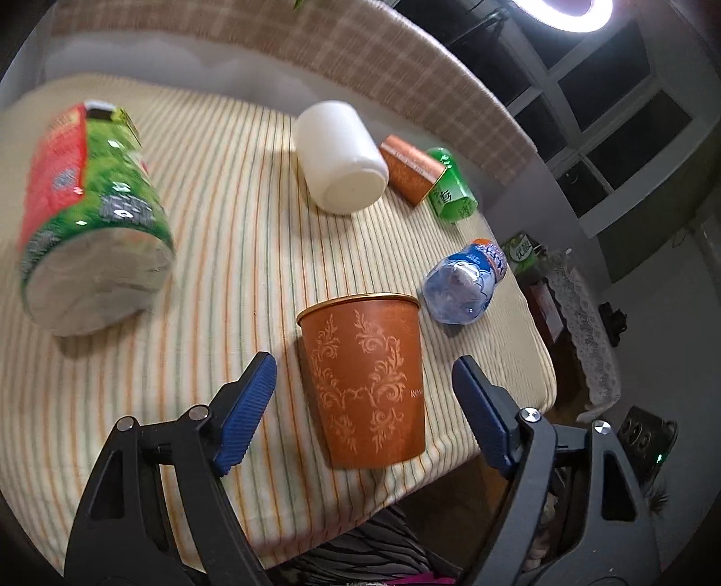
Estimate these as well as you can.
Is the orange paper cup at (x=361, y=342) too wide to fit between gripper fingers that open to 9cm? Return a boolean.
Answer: false
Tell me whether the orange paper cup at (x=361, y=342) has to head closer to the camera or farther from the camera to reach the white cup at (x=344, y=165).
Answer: farther
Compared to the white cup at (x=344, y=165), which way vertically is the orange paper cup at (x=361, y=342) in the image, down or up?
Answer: down
